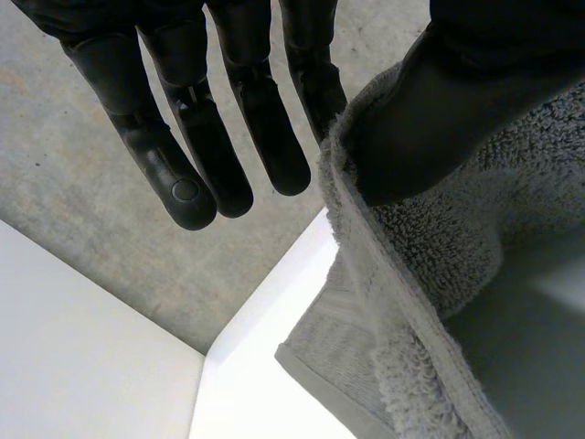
1. Is the surface at x=15, y=58 or is the surface at x=71, y=408 the farther one from the camera? Use a full sentence.
Of the surface at x=15, y=58 and the surface at x=71, y=408, the one sitting further away is the surface at x=15, y=58.
2. Ranking the surface at x=5, y=120 and the surface at x=48, y=355 by distance from the camera, which comes out farther? Use a full sentence.
In this photo, of the surface at x=5, y=120 and the surface at x=48, y=355, the more distant one is the surface at x=5, y=120.
3. how far between the surface at x=71, y=408 and the surface at x=161, y=416
Use a full sentence.
Measured in 3D, the distance from the surface at x=71, y=408 to the surface at x=161, y=416 is 12.8 centimeters.
4. How far from the camera would you say the surface at x=40, y=349 is? Use a full sentence.
Judging by eye, the surface at x=40, y=349 is 48.5 centimeters from the camera.
5. What's the camera depth reading for the surface at x=19, y=283? Use a full sentence.
In this image, the depth of the surface at x=19, y=283 is roughly 55.8 centimeters.
6. How far does the surface at x=161, y=416 lie from the point of view of this shot? Use a full sentence.
Seen from the camera, the surface at x=161, y=416 lies at a depth of 52.6 centimeters.
7. How far apart are the surface at x=5, y=120 and the surface at x=48, y=355 in real space, point to point? Use a full sentence.
distance from the surface at x=5, y=120 to the surface at x=48, y=355 is roughly 43.0 centimeters
